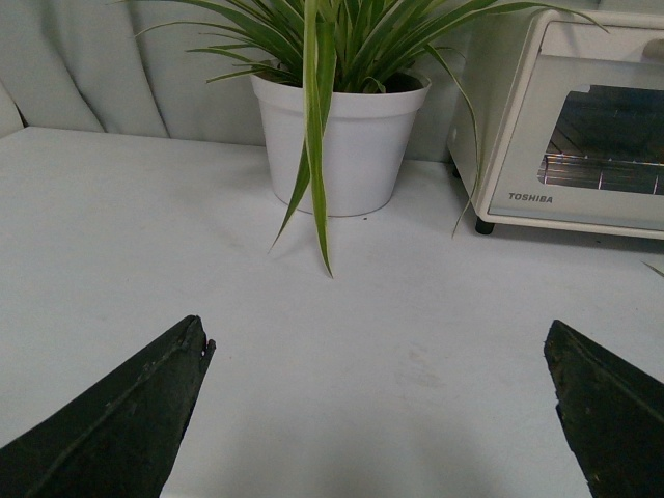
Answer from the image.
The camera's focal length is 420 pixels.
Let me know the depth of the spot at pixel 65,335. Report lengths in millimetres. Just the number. 289
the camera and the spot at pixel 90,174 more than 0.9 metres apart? no
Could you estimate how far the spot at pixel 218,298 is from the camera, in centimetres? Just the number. 33.0
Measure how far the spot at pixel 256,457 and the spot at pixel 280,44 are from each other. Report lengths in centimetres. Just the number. 33.0
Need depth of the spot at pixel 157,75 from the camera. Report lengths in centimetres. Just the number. 55.1
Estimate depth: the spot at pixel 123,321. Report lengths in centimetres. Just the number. 30.4
